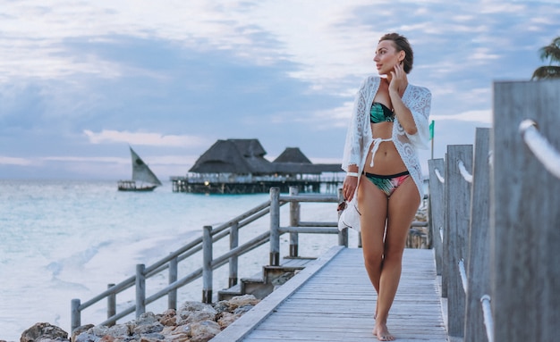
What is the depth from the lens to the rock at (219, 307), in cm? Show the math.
Edges: (211, 305), (228, 301)
Physical span across the line of sight ~ 20.0 cm
Apparent span = sqrt((228 - 211)**2 + (305 - 301)**2) = 17 px
Focal length ~ 720 px
Depth = focal length * physical span / apparent span = 720 * 20.0 / 17 = 847.1 cm
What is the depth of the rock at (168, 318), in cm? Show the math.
Edges: (158, 319), (176, 319)
Physical span across the line of sight ~ 21.0 cm
Apparent span = 176 - 158 = 18 px
Depth = focal length * physical span / apparent span = 720 * 21.0 / 18 = 840.0 cm
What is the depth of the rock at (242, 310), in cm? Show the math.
Edges: (236, 315), (252, 305)
Physical span across the line of sight ~ 20.9 cm
Apparent span = sqrt((252 - 236)**2 + (315 - 305)**2) = 19 px
Depth = focal length * physical span / apparent span = 720 * 20.9 / 19 = 792.0 cm
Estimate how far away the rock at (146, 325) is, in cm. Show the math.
Edges: (130, 331), (163, 326)
Physical span across the line of sight ~ 36.1 cm
Apparent span = sqrt((163 - 130)**2 + (331 - 326)**2) = 33 px
Depth = focal length * physical span / apparent span = 720 * 36.1 / 33 = 787.6 cm
